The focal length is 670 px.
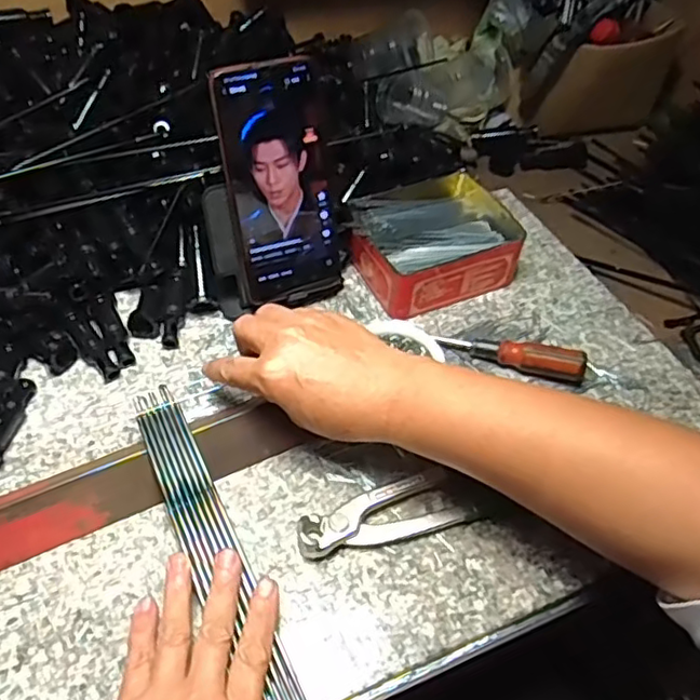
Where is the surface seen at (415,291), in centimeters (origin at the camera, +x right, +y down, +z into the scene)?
(4.9, -4.5, 52.4)

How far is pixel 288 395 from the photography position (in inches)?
15.34

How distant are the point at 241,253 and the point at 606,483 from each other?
0.986 feet

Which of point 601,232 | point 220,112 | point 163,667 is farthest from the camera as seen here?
point 601,232

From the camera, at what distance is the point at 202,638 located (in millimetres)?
342

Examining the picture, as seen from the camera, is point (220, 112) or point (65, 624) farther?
point (220, 112)

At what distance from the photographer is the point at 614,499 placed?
1.087ft

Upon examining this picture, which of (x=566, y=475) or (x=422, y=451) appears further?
(x=422, y=451)

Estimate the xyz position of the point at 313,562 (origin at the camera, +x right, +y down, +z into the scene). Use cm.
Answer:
(-2.3, 12.9, 40.1)

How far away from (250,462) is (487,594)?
170 mm

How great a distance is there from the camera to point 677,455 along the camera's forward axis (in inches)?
12.95

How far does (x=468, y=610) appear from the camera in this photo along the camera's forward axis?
389 millimetres

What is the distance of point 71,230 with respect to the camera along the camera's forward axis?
51.5 centimetres

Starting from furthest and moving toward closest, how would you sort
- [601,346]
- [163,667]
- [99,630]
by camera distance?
[601,346], [99,630], [163,667]

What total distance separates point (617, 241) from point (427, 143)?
211 millimetres

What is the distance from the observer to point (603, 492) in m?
0.334

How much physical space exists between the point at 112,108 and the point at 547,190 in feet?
1.456

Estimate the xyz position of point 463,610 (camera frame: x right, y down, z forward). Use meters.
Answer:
(0.065, 0.152, 0.389)

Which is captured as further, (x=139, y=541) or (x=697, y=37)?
(x=697, y=37)

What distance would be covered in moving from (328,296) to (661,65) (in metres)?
0.477

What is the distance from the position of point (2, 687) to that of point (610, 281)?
1.823ft

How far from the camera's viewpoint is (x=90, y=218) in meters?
0.508

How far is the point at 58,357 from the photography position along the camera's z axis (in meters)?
0.481
